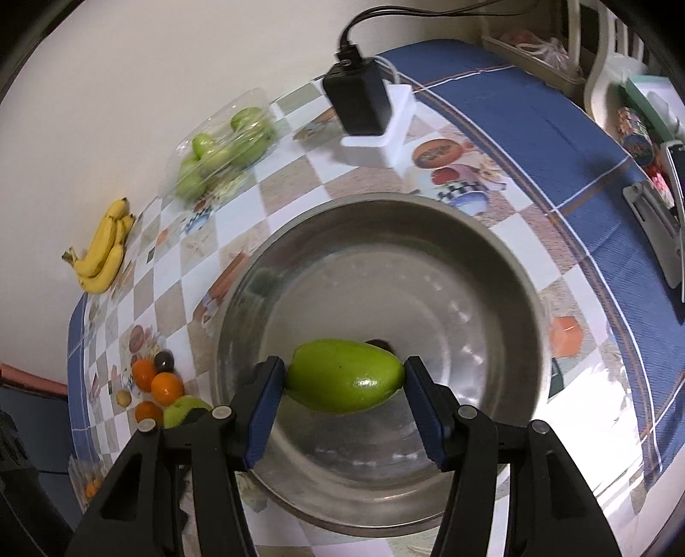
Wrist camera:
Camera-wise, the white stand located at (383, 148) or the black adapter located at (358, 97), which is closer?
the black adapter
I'd like the distance from the camera to the spot at (152, 309).
28.9 centimeters
Which has the larger distance to the camera, the spot at (335, 266) or the spot at (128, 297)?
the spot at (128, 297)
distance from camera to the spot at (485, 370)?
14.8 centimeters
Is the spot at (451, 355) less than 10 centimeters away from where the picture was taken? Reply YES or NO.
NO
What's the range from the camera to the spot at (447, 104)?
22.5 centimeters
i need the depth for the spot at (159, 309)
28.2 centimeters
